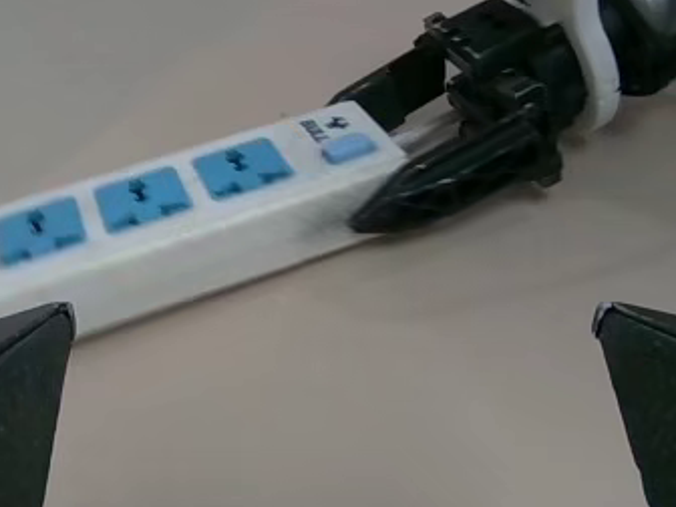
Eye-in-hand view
How far into the scene is the spot at pixel (228,49), counting from the camera?
The camera is 0.453 m from the spot at pixel (228,49).

How far into the scene is the spot at pixel (85,133), counting from the camera?
The camera is 0.400 m from the spot at pixel (85,133).

How far into the scene is the spot at pixel (417,395), counting from the camera?
The camera is 0.257 m from the spot at pixel (417,395).

How far into the scene is the spot at pixel (19,477), counting from the camera?
The camera is 0.079 m from the spot at pixel (19,477).

